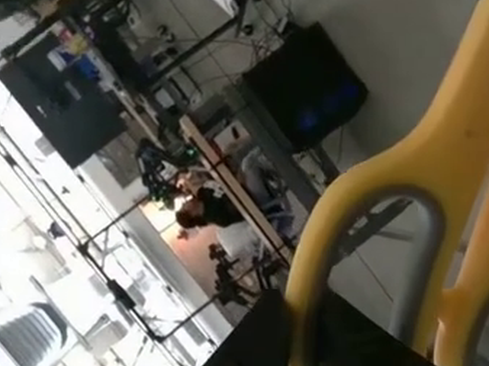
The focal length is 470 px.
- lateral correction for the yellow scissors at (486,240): 3.6 cm right
